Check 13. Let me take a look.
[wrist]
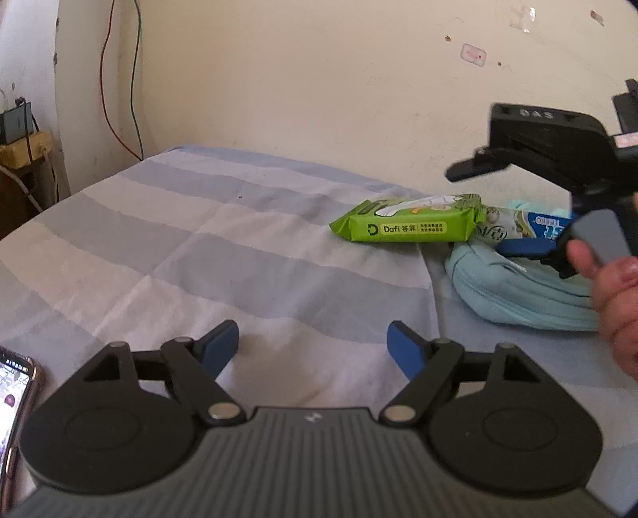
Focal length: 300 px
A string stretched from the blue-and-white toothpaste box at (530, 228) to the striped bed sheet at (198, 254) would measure thirty centimetres.
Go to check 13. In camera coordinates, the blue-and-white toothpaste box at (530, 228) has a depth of twenty-four centimetres.
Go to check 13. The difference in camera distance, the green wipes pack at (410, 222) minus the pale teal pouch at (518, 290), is four centimetres.
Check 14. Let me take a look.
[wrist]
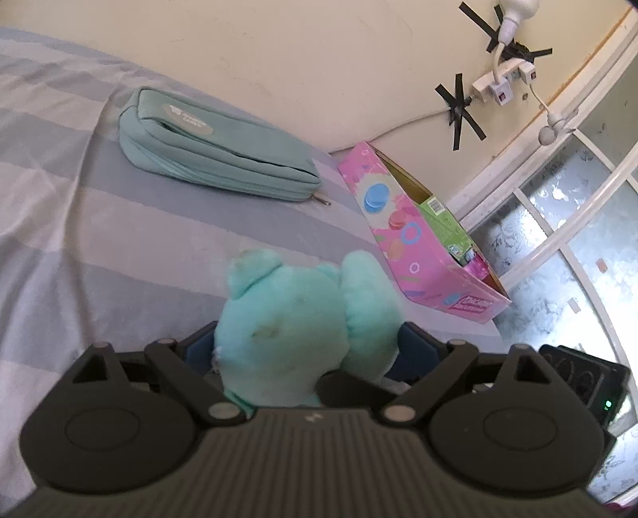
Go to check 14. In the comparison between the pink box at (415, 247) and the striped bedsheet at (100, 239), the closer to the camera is the striped bedsheet.
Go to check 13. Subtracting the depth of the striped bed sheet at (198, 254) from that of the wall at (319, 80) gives fourteen centimetres.
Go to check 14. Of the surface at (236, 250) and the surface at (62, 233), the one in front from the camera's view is the surface at (62, 233).
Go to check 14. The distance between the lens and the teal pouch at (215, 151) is twenty-two centimetres.
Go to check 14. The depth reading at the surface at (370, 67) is forty-two centimetres.
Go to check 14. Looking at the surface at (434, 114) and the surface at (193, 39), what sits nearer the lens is the surface at (193, 39).
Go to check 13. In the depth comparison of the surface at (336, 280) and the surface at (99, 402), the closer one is the surface at (99, 402).
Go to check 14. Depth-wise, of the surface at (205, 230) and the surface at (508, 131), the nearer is the surface at (205, 230).
